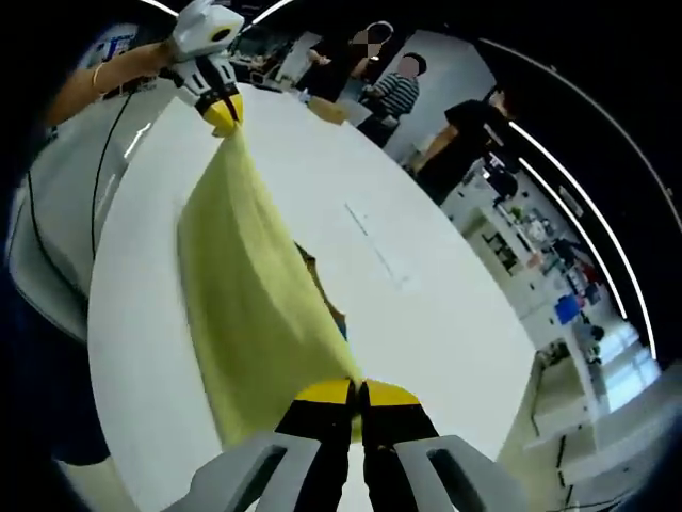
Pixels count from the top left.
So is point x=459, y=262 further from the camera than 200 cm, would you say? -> Nope
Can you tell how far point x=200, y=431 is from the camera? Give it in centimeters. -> 15.7 cm
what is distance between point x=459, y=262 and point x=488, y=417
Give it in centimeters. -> 51.7 cm
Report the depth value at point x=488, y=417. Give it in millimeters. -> 361 mm
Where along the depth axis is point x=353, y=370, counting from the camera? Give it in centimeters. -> 12.3 cm
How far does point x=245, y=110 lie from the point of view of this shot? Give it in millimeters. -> 719 mm
